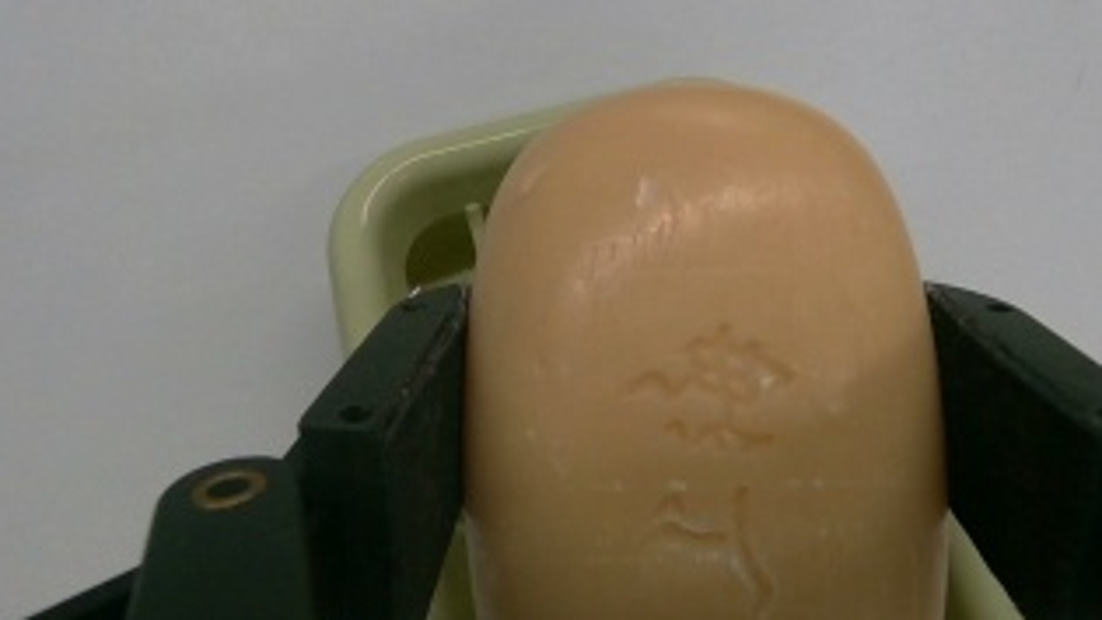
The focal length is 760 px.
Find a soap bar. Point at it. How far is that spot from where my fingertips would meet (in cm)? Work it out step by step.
Where the fingertips would meet: pixel (680, 345), depth ≈ 11.4 cm
Soap bar: pixel (704, 443), depth ≈ 7.4 cm
Forward = object depth - fingertip depth = 7.4 - 11.4 = -4.0 cm
Right of the fingertips ≈ -0.1 cm
Down from the fingertips ≈ 0.7 cm
Distance = √(forward² + right² + down²) = √((-4.0)² + (-0.1)² + 0.7²) = 4.1 cm
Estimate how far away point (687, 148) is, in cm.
8.3
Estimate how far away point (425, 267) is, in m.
0.143
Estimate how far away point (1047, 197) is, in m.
0.167
